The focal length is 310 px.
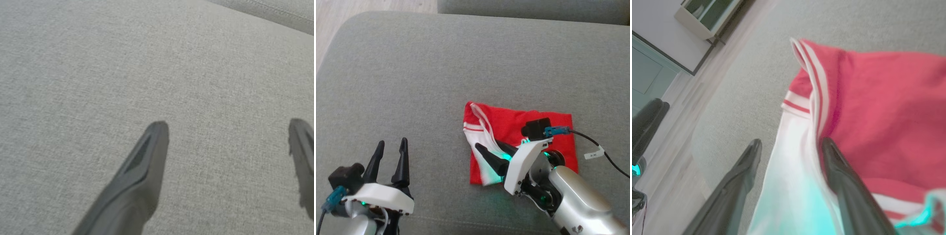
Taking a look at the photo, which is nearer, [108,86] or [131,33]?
[108,86]

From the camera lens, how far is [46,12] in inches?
12.91

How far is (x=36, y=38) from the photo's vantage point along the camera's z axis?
29.2 centimetres

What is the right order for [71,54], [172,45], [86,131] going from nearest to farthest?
1. [86,131]
2. [71,54]
3. [172,45]

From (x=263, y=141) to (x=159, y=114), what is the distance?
3.32 inches

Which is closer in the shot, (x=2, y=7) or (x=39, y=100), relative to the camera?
(x=39, y=100)

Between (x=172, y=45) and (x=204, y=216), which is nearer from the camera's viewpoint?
(x=204, y=216)

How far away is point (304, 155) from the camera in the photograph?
0.266 feet

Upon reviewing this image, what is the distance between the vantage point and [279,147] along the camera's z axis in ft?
0.74

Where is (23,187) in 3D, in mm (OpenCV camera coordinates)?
(-73, 39, 192)

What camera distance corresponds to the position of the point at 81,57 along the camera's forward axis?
277 mm

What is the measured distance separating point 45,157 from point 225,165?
11.5cm

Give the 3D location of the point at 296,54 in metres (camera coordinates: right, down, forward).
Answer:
(0.167, -0.076, 0.340)

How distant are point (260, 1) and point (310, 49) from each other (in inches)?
10.00

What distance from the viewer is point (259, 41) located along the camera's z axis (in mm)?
352

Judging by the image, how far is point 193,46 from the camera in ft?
1.02

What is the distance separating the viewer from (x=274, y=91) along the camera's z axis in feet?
0.91

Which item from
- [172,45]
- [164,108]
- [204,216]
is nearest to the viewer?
[204,216]

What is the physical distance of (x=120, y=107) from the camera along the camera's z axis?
0.786ft

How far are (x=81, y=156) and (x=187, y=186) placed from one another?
0.228ft

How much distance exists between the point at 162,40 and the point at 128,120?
0.389ft

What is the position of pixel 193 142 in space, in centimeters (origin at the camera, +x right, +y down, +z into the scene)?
(2.7, 1.8, 22.3)

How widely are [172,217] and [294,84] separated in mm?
189
